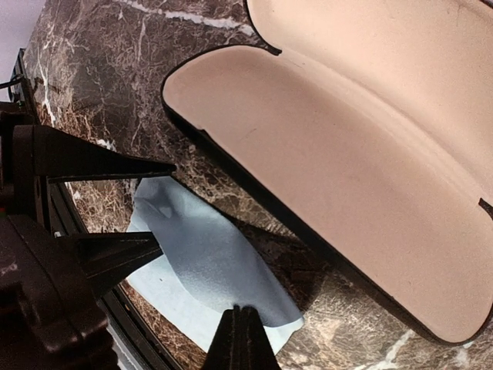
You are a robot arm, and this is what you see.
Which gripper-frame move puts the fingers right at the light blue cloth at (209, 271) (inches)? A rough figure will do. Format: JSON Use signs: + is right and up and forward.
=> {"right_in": -1, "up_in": 0, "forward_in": 1}
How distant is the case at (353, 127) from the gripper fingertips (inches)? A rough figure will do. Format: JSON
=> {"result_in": 4}
